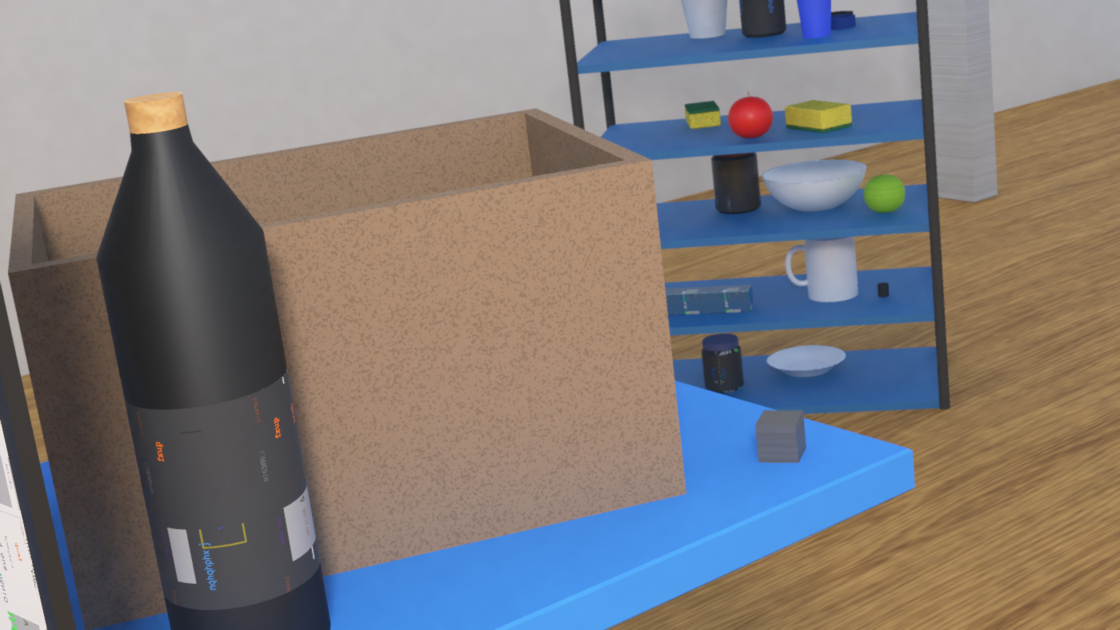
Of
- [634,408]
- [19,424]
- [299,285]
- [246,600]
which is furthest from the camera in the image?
[634,408]

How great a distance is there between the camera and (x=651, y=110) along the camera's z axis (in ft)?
15.13

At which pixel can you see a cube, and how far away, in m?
[781, 436], 1.112 m

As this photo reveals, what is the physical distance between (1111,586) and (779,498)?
130.3 cm

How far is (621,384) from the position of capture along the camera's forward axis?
1055 mm

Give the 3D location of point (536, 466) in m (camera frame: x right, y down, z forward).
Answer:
(-0.015, 0.095, 1.051)

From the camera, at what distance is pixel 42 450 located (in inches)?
127.94

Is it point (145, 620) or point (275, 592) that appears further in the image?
point (145, 620)

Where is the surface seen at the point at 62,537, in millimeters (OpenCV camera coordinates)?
(-337, 151, 1141)

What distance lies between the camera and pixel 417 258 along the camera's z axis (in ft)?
3.27

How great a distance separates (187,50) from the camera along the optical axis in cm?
385.3

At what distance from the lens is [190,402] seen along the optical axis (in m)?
0.87

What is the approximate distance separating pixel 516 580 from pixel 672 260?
3.11 meters

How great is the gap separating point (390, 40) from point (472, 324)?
3210mm

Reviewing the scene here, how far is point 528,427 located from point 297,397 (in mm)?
145

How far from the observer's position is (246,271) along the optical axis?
0.87 m

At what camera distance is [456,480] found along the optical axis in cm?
103.8

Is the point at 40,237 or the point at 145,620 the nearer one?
the point at 145,620
